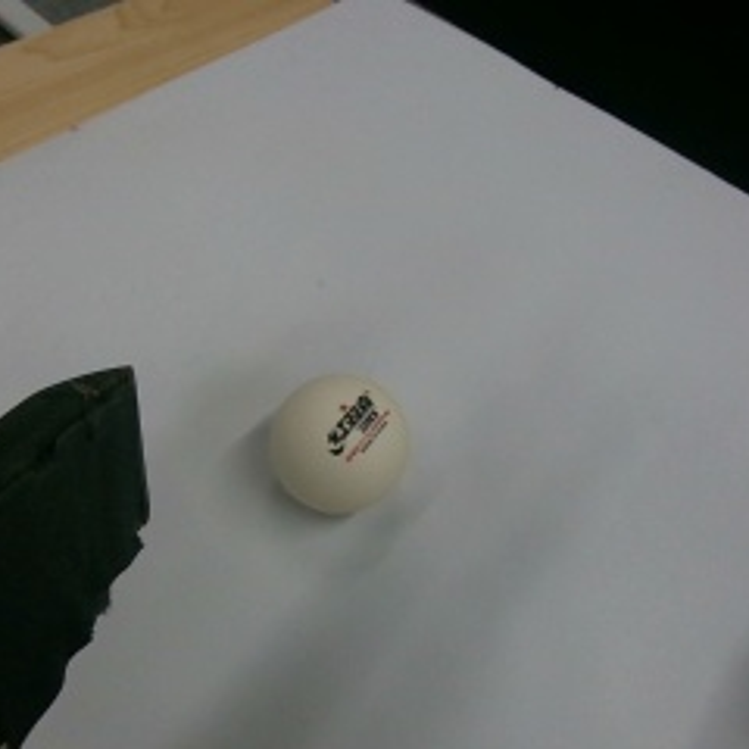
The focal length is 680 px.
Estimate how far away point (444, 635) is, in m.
0.190
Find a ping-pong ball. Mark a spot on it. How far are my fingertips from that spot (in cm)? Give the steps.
Where the fingertips would meet: at (451, 419), depth ≈ 11.4 cm
Ping-pong ball: at (341, 429), depth ≈ 17.8 cm
Forward = object depth - fingertip depth = 17.8 - 11.4 = 6.4 cm
Right of the fingertips ≈ -2.3 cm
Down from the fingertips ≈ 0.7 cm
Total distance = √(forward² + right² + down²) = √(6.4² + (-2.3)² + 0.7²) = 6.8 cm
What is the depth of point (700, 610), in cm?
20.5
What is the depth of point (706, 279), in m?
0.288
